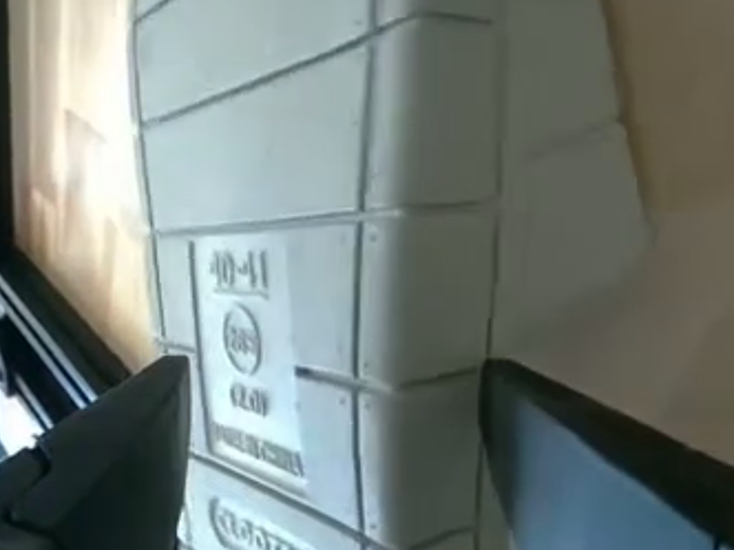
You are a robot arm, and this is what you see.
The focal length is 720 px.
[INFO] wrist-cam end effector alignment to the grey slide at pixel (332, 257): Left 0 cm, then up 2 cm
